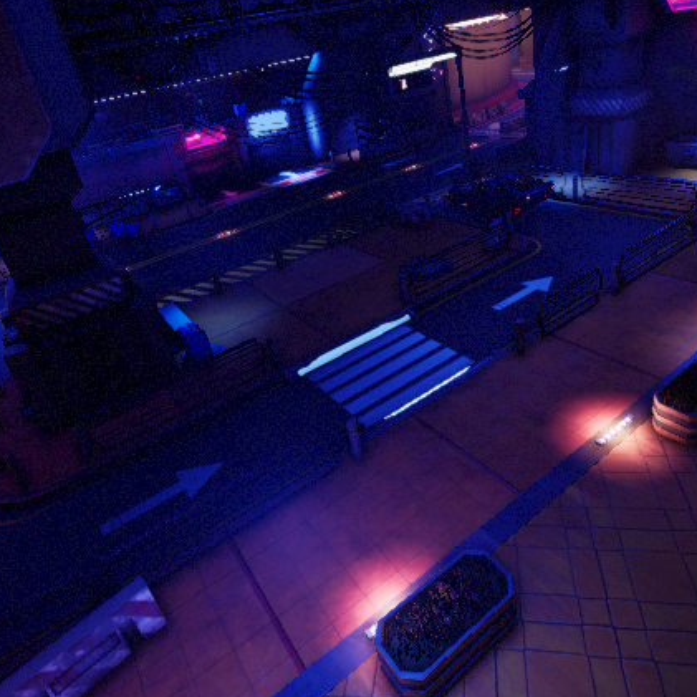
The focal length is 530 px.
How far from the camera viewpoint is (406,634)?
8369mm

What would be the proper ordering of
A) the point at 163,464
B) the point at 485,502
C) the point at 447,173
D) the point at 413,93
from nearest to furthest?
the point at 485,502, the point at 163,464, the point at 447,173, the point at 413,93

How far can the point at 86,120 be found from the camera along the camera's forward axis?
13.5 meters

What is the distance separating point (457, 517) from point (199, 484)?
6.18 meters

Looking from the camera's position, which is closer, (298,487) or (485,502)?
(485,502)

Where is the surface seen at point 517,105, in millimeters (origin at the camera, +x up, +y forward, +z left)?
(23364, 47767, -16208)

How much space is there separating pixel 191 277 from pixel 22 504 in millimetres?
13435

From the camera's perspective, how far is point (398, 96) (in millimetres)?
39176

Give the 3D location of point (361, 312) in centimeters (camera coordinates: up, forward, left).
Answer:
(136, 1852, -49)

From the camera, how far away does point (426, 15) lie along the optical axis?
2189 centimetres

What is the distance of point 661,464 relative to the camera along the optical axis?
425 inches

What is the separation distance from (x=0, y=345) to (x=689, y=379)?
24393mm

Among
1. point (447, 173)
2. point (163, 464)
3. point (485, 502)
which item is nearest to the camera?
point (485, 502)

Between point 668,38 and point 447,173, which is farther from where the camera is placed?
point 447,173

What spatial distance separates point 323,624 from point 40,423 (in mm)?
10536

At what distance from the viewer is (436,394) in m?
14.0

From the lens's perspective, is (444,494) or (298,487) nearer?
(444,494)

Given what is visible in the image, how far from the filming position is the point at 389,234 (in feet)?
80.3

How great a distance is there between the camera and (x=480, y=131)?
41203 millimetres

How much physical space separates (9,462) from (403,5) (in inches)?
836

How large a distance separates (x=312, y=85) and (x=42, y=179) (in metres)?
30.1

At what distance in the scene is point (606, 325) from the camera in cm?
1507

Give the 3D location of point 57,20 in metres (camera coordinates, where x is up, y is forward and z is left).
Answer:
(8.13, 12.32, 7.21)
